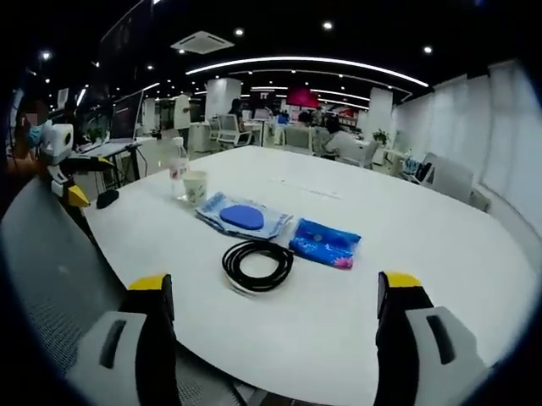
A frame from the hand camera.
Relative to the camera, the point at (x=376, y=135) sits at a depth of 3.01 m.
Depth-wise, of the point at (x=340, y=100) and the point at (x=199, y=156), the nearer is the point at (x=199, y=156).
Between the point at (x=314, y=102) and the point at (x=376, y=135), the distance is 1.40 m.
